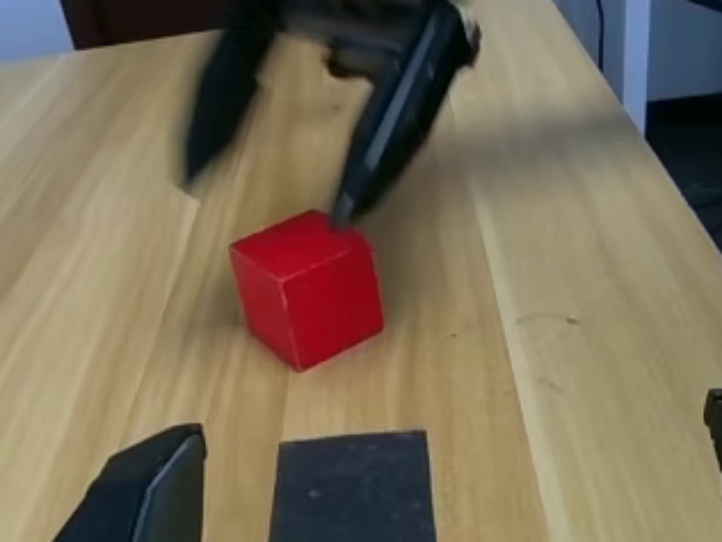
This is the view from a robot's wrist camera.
Measure the width of the red block from the image. -> 52 millimeters
Give me the depth of the red block. -> 311 millimeters
